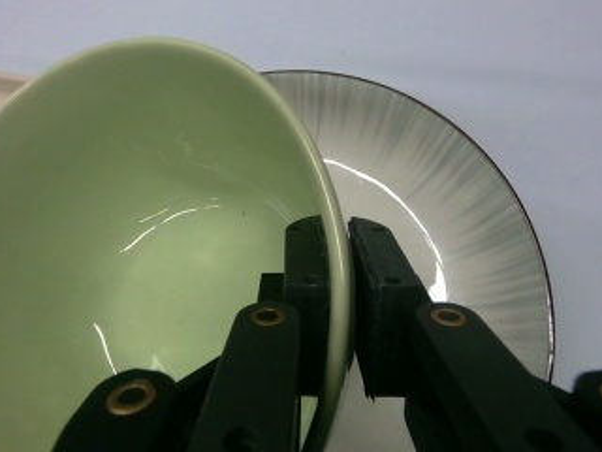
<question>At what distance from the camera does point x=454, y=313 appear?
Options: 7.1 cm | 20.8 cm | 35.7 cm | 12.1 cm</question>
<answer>7.1 cm</answer>
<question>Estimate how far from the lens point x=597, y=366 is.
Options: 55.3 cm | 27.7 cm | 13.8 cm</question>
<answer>13.8 cm</answer>
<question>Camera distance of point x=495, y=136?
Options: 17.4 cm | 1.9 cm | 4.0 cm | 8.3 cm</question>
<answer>17.4 cm</answer>
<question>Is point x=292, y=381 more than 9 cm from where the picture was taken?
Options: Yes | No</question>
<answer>No</answer>
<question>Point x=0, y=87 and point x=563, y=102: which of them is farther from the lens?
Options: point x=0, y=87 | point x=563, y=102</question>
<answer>point x=0, y=87</answer>
